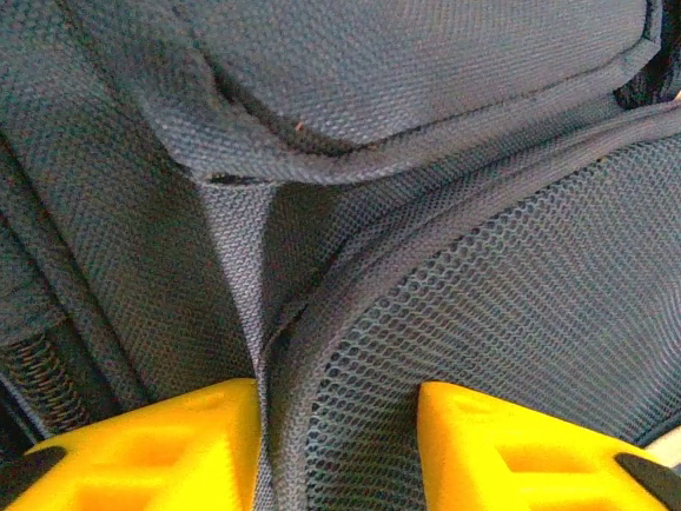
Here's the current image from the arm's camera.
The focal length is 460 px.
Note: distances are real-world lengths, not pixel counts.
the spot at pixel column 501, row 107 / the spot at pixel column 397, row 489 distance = 0.080 m
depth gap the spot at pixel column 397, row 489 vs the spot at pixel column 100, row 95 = 0.033 m
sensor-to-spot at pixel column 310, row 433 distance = 0.083 m
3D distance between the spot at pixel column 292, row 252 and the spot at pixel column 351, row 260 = 0.011 m
